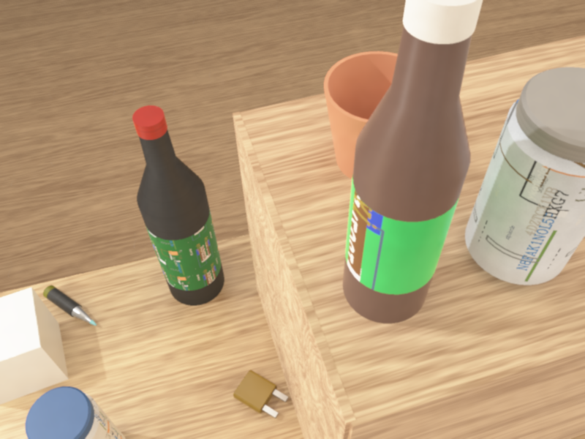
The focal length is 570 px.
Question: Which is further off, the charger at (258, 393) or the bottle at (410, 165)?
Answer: the charger

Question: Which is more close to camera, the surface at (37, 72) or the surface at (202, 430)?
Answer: the surface at (202, 430)

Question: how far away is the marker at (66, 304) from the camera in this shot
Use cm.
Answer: approximately 74 cm

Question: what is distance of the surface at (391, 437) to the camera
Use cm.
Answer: approximately 40 cm

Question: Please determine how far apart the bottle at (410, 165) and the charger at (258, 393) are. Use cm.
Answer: approximately 47 cm

